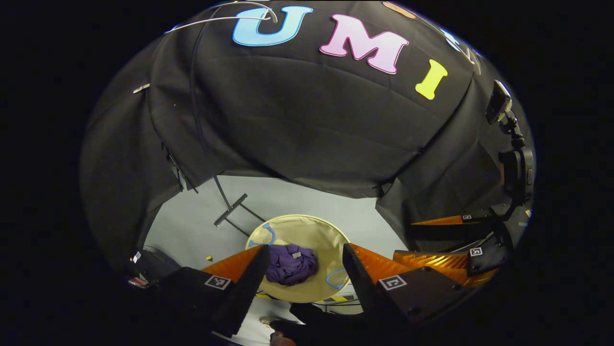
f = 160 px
By my estimate, the spot at x=205, y=258 is 61.3 centimetres from the camera.
The distance between the lens and the spot at x=409, y=216 is 73.4 centimetres.
Measured point to point, the spot at x=400, y=182 and the spot at x=225, y=186 are 104.7 centimetres apart.
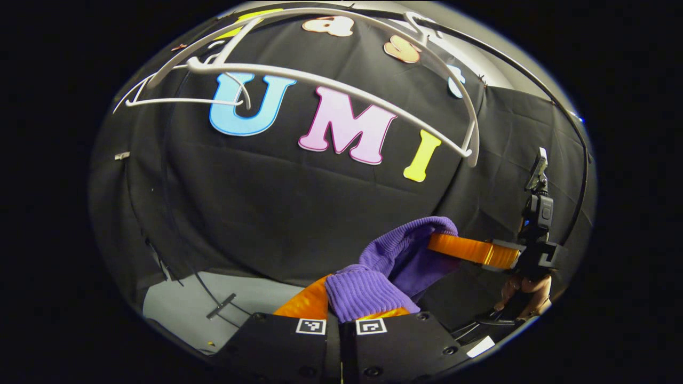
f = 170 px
By my estimate, the spot at x=240, y=286 is 66.7 centimetres from the camera.
The distance between the lens and the spot at x=230, y=303 is 56.0 centimetres.
Measured point to point, the spot at x=240, y=286 and the spot at x=230, y=303 are 13.3 centimetres apart.
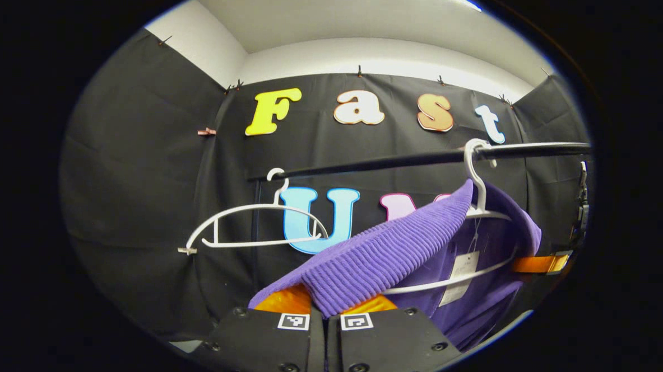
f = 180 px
By my estimate, the spot at x=275, y=161 is 77.2 centimetres from the camera.
The distance between the lens and the spot at x=239, y=158 is 80.4 centimetres.
Measured point to point, the spot at x=239, y=158 and the spot at x=245, y=158 are 4.0 centimetres apart.
